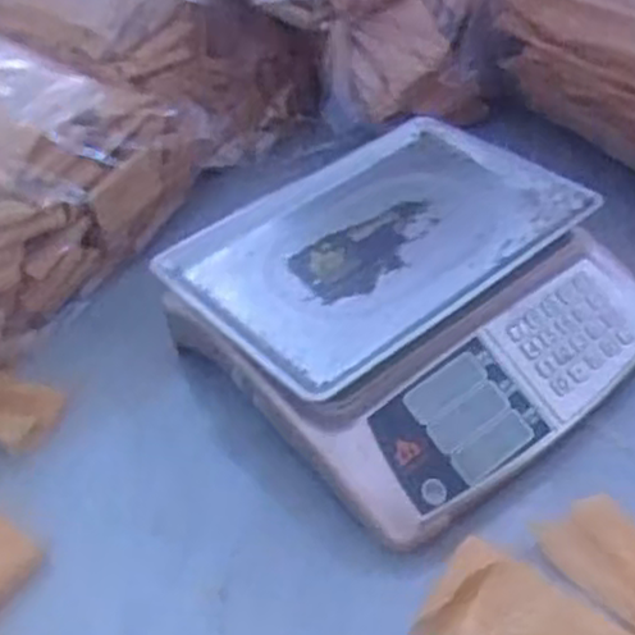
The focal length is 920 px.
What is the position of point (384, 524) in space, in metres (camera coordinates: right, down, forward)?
(0.052, 0.157, 0.701)

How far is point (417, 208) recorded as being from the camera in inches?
33.96

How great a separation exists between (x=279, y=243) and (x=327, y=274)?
0.067 metres

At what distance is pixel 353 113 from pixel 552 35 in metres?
0.247

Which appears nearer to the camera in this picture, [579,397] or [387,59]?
[579,397]

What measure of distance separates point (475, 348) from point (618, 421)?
135 millimetres

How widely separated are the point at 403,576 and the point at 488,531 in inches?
2.79

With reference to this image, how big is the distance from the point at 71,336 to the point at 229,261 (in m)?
0.203

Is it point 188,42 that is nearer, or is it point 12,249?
point 12,249

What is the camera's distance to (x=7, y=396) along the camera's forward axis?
865 millimetres

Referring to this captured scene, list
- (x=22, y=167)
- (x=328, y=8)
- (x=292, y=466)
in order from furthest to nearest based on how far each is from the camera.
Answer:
(x=328, y=8)
(x=22, y=167)
(x=292, y=466)

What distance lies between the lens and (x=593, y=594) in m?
0.649

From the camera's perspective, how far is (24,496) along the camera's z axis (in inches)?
31.39

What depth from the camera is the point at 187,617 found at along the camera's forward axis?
0.697m

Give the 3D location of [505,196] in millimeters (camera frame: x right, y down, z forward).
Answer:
(176, -114, 852)

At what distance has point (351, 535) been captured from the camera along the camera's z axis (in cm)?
71.2

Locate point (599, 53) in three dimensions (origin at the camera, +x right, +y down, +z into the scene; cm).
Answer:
(28.9, -27.2, 92.0)

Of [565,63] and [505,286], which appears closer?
[505,286]

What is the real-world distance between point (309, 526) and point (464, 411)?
0.507 feet

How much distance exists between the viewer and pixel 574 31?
36.43 inches

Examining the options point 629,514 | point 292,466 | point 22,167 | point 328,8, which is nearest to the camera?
point 629,514

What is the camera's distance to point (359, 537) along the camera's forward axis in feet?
2.319

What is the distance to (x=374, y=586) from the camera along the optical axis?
2.252 feet
